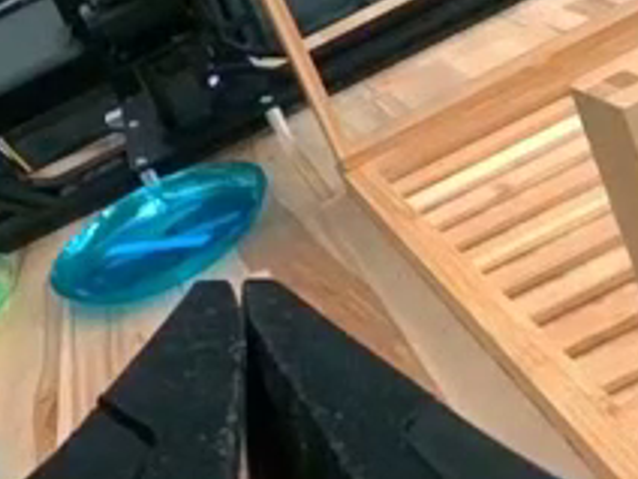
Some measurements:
Say how far pixel x=449, y=378 is from pixel x=97, y=94.
A. 115.1 cm B. 75.8 cm
Answer: B
Quick one: depth of pixel x=621, y=97?
A. 10.5 cm B. 5.1 cm C. 21.4 cm D. 43.7 cm
Answer: C
From this vantage point, how far off is pixel x=528, y=206?
A. 210.7 cm B. 49.6 cm C. 102.3 cm D. 24.1 cm
Answer: B
